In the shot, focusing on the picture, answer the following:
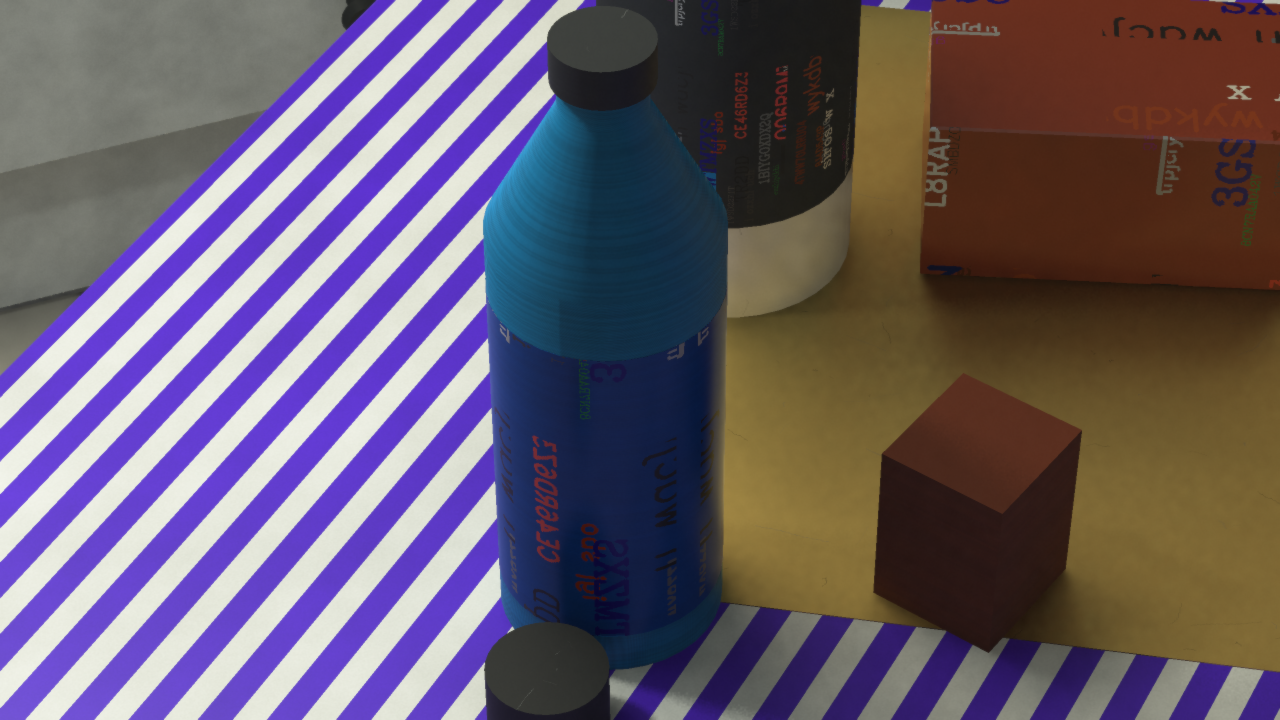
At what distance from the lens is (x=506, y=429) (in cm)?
95.0

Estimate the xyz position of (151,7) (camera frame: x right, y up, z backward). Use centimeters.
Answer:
(-30.2, 21.8, -200.6)

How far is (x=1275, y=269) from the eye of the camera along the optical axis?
44.02 inches

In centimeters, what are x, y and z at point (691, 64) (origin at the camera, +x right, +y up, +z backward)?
(1.7, 9.5, -104.5)

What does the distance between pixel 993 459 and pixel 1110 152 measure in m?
0.159

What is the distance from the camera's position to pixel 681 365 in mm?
921

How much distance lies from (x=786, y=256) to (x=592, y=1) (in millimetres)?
194

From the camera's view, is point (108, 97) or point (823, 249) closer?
point (823, 249)

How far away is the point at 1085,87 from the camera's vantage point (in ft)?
3.622

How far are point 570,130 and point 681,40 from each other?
0.163 m

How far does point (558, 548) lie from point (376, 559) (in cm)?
9.0

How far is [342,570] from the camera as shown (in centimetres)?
102.8

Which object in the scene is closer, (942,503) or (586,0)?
(942,503)

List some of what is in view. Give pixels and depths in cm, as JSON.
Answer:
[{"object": "bottle", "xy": [608, 356], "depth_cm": 90.9}]

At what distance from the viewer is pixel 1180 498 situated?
3.444 ft

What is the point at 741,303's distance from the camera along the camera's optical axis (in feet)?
3.649

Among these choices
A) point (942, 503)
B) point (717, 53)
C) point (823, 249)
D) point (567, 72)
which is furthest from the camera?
point (823, 249)

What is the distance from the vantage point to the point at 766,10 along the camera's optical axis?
1.030 meters
